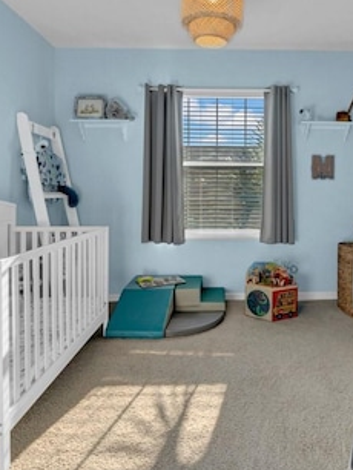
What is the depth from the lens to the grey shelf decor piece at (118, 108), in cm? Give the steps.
Edge pixels: (105, 115), (134, 116)
Physical span across the view ~ 25.8 cm
Span in pixels = sqrt((134 - 105)**2 + (116 - 115)**2) = 29 px
Focal length ~ 360 px
Depth = focal length * physical span / span in pixels = 360 * 25.8 / 29 = 320.3 cm
